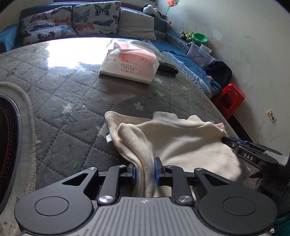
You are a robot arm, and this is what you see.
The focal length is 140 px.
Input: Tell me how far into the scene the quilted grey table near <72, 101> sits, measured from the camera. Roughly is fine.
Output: approx. 20 centimetres
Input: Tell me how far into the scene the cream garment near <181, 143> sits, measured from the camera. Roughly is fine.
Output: approx. 20 centimetres
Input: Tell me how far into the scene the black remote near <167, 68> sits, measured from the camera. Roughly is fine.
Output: approx. 39 centimetres
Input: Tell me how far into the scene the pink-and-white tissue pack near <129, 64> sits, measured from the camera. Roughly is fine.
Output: approx. 26 centimetres
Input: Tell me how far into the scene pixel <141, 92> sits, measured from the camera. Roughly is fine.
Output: approx. 28 centimetres
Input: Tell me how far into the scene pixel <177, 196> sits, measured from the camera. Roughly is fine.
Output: approx. 6 centimetres
